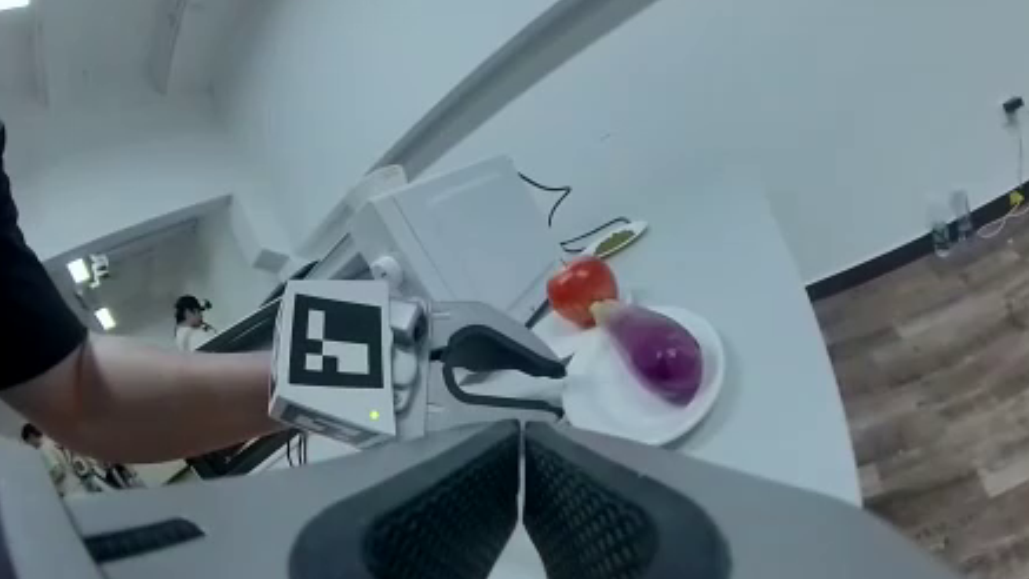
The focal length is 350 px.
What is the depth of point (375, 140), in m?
1.711
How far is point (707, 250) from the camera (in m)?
0.420
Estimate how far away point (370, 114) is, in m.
1.662
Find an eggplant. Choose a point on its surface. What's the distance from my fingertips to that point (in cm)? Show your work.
Where the fingertips would meet: at (507, 422), depth ~ 10.7 cm
Eggplant: at (658, 354), depth ~ 21.1 cm
Ahead = object depth - fingertip depth = 21.1 - 10.7 = 10.4 cm
Right of the fingertips ~ 8.7 cm
Down from the fingertips ~ 0.9 cm
Straight-line distance = sqrt(ahead**2 + right**2 + down**2) = sqrt(10.4**2 + 8.7**2 + 0.9**2) = 13.6 cm
